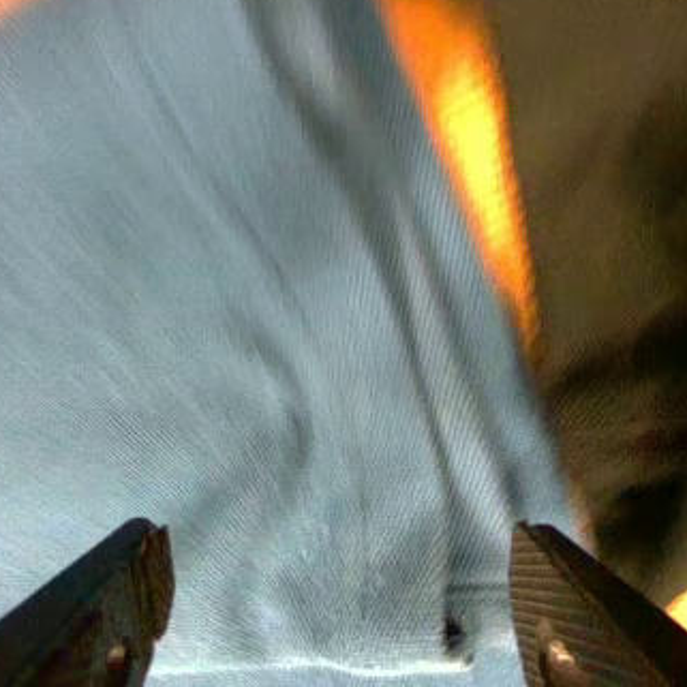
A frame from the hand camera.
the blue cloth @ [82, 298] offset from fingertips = Left 0.055 metres, up 0.010 metres, forward 0.062 metres
